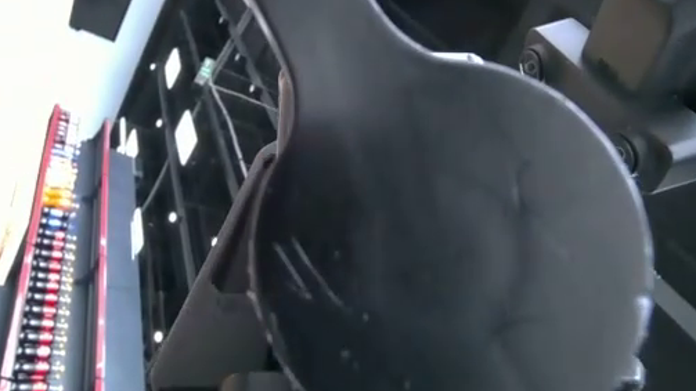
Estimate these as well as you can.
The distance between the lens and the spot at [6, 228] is 73.4 centimetres.
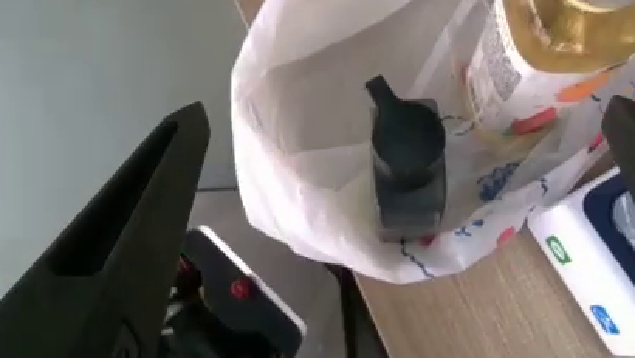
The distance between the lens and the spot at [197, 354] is 83.9 centimetres.
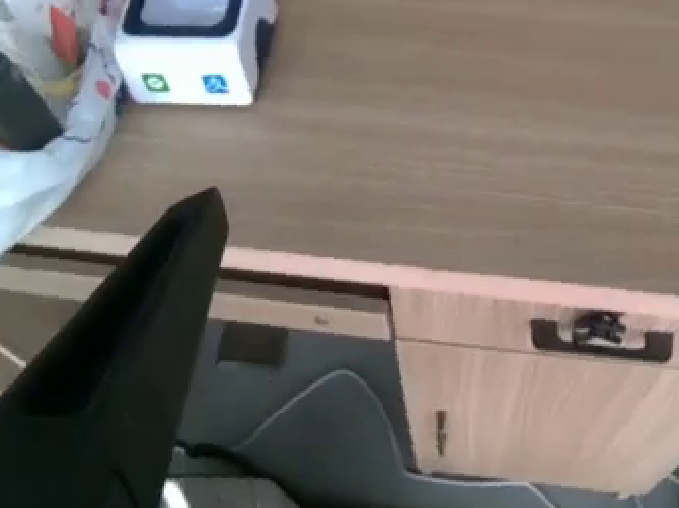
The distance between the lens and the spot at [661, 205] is 42.4 centimetres.
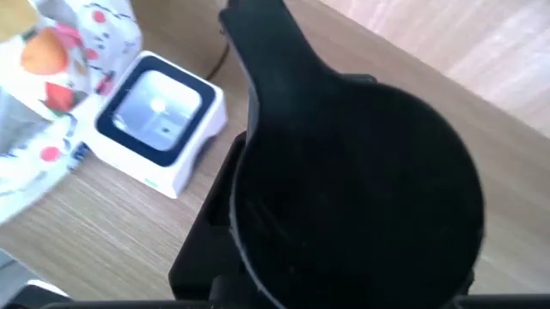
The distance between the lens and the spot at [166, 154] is 25.3 centimetres.
